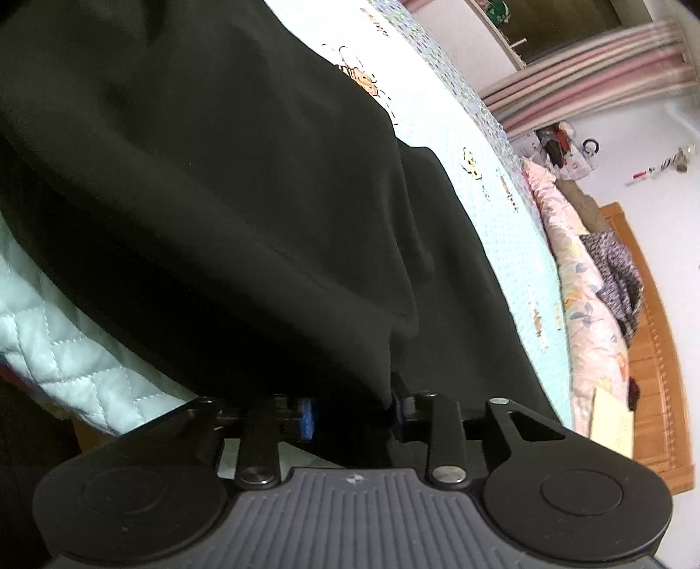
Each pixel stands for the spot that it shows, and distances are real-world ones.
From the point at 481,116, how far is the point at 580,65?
1642 mm

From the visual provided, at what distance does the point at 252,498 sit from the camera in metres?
0.05

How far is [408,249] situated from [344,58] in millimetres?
274

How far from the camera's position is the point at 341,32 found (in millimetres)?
342

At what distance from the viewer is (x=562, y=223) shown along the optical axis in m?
1.21

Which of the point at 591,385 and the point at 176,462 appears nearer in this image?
the point at 176,462

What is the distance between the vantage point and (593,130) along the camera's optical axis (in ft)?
6.23

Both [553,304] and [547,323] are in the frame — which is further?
[553,304]

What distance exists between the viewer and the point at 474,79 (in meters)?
1.94

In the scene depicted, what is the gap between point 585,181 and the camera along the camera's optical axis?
6.552ft

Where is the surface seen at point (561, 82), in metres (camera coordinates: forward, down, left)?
(1.669, -1.648, -1.534)

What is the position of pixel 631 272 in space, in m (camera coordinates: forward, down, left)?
(0.997, -0.121, -1.146)

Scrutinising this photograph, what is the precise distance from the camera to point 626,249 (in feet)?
3.56

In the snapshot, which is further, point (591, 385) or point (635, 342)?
point (635, 342)

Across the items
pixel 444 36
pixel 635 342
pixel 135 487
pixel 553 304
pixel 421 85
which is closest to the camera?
pixel 135 487

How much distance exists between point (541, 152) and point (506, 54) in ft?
2.65

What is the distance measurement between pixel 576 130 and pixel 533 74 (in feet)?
2.04

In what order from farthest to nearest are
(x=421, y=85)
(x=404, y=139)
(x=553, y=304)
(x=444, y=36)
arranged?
1. (x=444, y=36)
2. (x=553, y=304)
3. (x=421, y=85)
4. (x=404, y=139)

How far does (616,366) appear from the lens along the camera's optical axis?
2.624 feet

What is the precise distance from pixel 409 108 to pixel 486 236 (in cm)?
22.9

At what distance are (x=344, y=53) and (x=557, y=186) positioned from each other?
1.54 meters

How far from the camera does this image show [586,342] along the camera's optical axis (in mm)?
866

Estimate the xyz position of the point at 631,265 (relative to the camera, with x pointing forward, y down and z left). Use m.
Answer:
(1.018, -0.157, -1.167)
